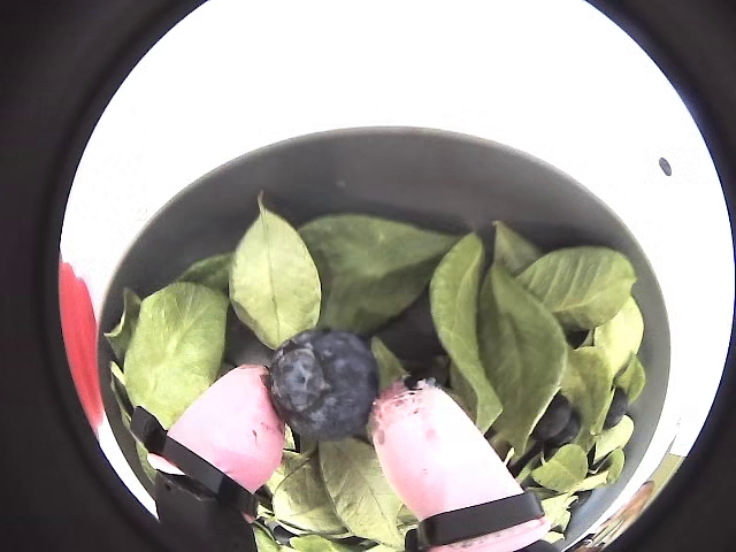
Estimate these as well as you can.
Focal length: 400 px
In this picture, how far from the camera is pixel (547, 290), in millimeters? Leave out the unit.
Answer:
118
